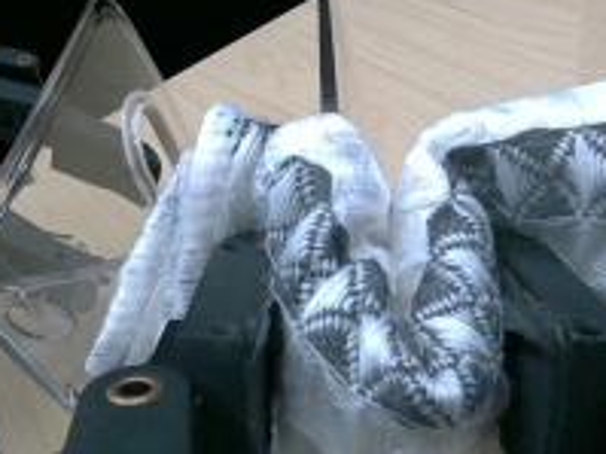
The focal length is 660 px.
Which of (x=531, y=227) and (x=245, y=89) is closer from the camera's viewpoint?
(x=531, y=227)

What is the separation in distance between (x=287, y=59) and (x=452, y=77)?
0.127 m

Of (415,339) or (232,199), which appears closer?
(415,339)

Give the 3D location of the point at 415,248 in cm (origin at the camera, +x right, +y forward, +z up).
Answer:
(1.3, 7.8, -0.3)

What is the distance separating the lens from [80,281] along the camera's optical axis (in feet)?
0.485

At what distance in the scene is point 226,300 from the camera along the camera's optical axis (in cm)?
7.1

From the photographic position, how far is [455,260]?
7.4 cm

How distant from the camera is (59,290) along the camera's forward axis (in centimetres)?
15.1

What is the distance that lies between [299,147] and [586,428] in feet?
0.151

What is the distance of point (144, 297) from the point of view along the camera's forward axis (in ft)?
0.332

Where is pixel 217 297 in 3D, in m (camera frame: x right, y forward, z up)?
(-0.009, 0.073, -0.008)

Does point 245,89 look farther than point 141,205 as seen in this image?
Yes

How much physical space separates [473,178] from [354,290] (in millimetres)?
25

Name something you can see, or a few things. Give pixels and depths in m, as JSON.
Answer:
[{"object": "cloth", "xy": [586, 178], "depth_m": 0.081}]

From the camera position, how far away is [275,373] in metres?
0.075

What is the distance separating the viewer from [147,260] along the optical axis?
0.100 m

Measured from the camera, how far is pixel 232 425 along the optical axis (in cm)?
6.6
